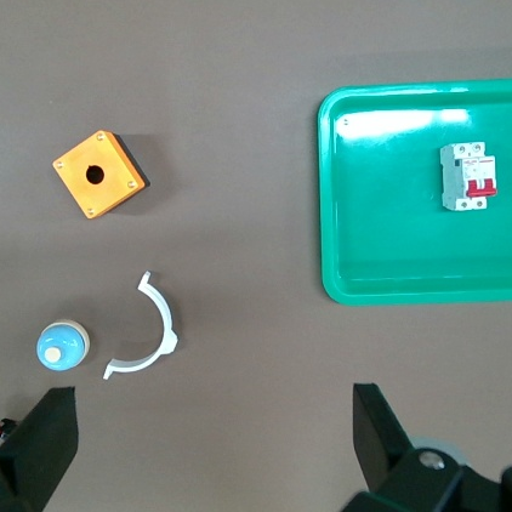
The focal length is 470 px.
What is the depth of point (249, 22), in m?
0.57
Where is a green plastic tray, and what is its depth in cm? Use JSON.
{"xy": [394, 248], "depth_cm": 59.3}
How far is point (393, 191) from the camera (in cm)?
58.5
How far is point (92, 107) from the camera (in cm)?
59.0
